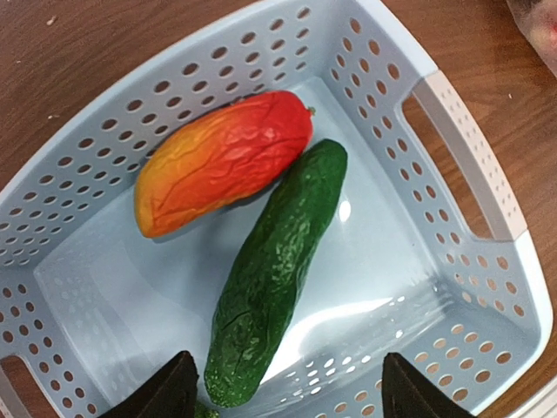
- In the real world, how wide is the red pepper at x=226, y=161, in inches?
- 1.9 inches
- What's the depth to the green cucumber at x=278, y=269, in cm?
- 13.9 centimeters
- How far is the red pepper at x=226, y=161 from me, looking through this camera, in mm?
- 137 millimeters
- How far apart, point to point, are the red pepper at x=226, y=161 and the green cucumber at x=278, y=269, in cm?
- 5.8 centimeters
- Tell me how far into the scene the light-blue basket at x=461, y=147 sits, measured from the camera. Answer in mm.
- 103 millimeters
